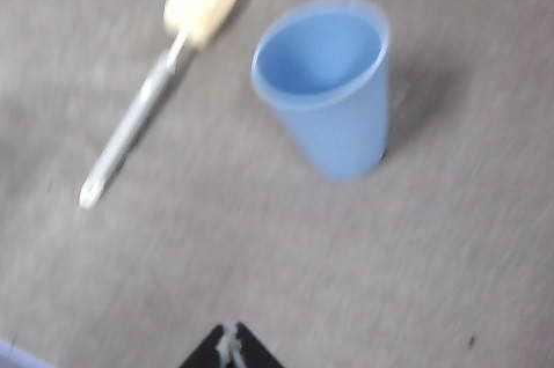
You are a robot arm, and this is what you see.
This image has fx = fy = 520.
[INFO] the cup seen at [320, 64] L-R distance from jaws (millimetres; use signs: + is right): 63
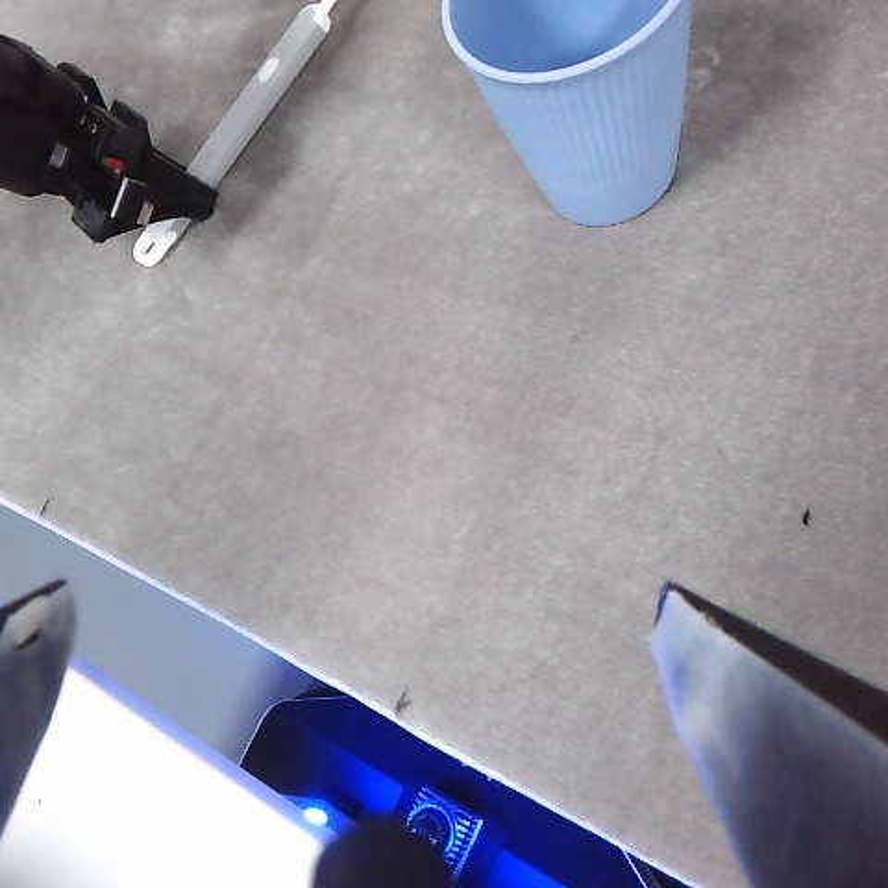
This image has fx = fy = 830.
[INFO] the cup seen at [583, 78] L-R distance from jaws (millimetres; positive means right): 67
